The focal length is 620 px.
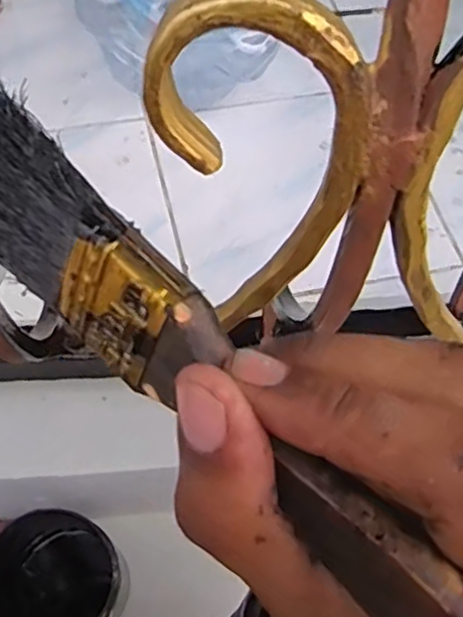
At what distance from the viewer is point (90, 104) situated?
2.728 feet

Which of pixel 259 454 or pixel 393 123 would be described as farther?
pixel 393 123

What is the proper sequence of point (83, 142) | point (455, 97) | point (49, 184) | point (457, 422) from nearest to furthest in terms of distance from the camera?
point (457, 422) → point (49, 184) → point (455, 97) → point (83, 142)

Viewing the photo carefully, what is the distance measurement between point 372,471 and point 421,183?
0.092 metres

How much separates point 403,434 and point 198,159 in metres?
0.093

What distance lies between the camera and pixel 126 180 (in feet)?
2.512

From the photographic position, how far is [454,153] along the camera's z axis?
31.33 inches

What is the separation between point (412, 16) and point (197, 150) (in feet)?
0.185

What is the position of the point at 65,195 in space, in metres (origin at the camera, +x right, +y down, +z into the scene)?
(-0.034, -0.022, 0.132)

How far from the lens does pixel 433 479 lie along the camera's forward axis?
10.0 cm

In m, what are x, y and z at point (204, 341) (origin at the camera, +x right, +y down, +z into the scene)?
(-0.005, 0.007, 0.124)

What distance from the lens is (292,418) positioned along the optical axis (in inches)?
4.37

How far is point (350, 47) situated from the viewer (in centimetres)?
14.7

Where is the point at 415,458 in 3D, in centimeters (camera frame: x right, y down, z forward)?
(3.1, 2.5, 10.2)

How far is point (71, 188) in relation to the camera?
13.2cm

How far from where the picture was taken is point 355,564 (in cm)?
11.5

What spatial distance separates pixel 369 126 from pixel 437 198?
632 millimetres

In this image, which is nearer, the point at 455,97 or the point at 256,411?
the point at 256,411

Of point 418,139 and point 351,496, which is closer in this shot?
point 351,496

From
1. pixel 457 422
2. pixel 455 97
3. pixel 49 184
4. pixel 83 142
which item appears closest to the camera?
pixel 457 422

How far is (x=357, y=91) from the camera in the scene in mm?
152

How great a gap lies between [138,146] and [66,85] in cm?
13.5
